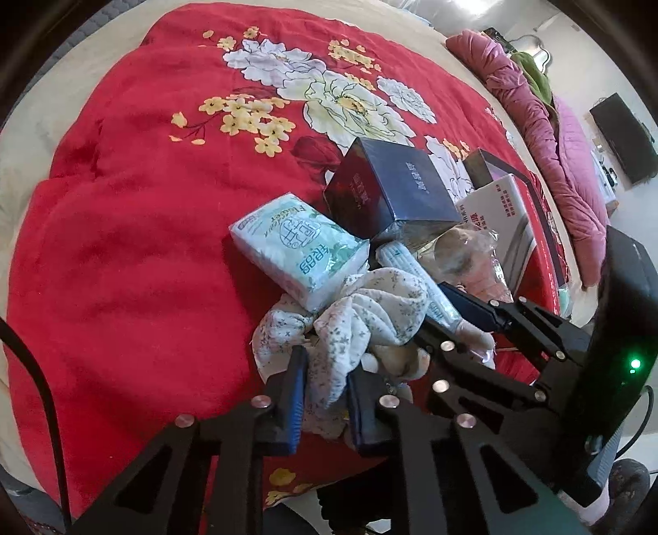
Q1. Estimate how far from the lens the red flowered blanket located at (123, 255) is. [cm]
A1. It's about 12.5 centimetres away.

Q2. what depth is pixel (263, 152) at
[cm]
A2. Roughly 18.6 centimetres from the viewpoint.

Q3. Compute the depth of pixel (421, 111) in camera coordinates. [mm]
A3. It's roughly 309 millimetres from the lens.

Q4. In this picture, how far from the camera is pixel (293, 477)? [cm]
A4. 13.6 centimetres, roughly.

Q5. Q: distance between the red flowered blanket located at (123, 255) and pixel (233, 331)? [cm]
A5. Roughly 9.2 centimetres.

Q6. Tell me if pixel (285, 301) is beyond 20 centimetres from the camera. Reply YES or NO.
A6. NO

